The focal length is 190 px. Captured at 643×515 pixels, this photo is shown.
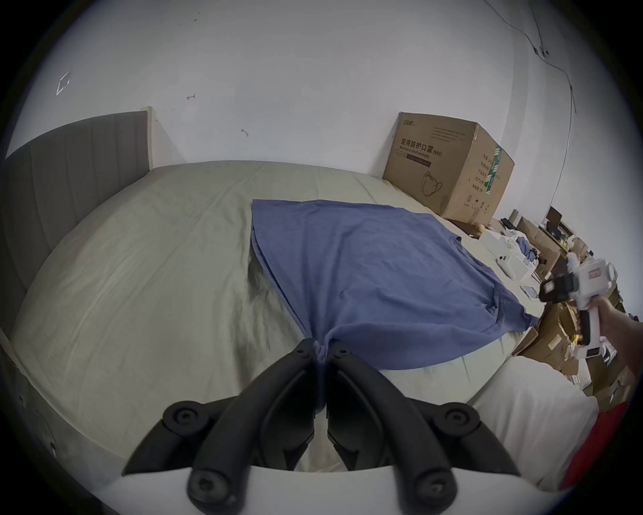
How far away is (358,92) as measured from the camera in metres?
0.83

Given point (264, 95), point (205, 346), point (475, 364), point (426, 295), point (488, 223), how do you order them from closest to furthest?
point (205, 346)
point (475, 364)
point (426, 295)
point (264, 95)
point (488, 223)

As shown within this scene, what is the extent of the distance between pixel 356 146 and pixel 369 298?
1.11 m

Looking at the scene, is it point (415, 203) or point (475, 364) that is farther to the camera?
point (415, 203)

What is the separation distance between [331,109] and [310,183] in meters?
0.60

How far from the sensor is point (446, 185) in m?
0.73

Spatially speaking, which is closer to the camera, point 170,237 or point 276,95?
point 170,237

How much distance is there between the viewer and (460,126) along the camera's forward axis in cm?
58.2

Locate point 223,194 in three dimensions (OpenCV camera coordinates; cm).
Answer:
(-28.9, -18.8, 49.5)

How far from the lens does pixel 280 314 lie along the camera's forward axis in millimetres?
230

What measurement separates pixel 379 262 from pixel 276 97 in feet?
3.38

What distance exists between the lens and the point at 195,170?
705 millimetres

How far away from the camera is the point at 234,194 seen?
0.51 meters

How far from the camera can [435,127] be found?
2.378 feet

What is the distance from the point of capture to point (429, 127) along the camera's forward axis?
2.510 ft

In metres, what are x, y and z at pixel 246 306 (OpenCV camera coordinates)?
(-0.096, 0.062, 0.228)

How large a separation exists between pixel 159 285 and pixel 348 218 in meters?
0.42

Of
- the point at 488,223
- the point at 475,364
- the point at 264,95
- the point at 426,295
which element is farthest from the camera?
the point at 488,223

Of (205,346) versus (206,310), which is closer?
(205,346)

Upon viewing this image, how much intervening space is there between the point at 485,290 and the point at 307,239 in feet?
1.40

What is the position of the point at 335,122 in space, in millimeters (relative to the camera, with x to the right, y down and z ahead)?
(78, -801, 936)

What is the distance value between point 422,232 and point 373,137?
88.1 cm

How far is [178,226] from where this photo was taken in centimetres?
33.4
